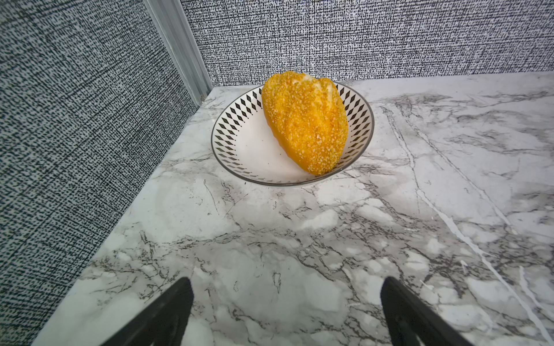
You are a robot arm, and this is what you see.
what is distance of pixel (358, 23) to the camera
roughly 33.4cm

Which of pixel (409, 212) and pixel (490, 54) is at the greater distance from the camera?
pixel (490, 54)

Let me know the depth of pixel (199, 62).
roughly 41.4cm

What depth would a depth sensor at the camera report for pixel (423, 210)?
roughly 19.1cm

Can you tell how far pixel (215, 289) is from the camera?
roughly 17.2cm

